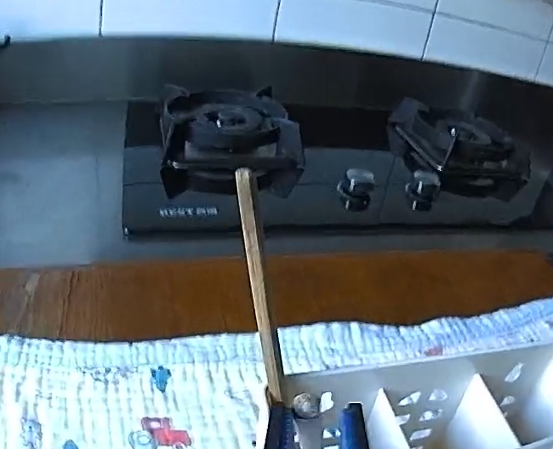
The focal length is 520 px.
camera depth of the caddy at pixel (x=481, y=410) ... 26.6 cm
distance camera to the soft cloth at pixel (x=12, y=418) ... 34.2 cm
farther from lens, the chopstick at pixel (x=254, y=282) or the spot at pixel (x=237, y=324) ... The spot at pixel (x=237, y=324)
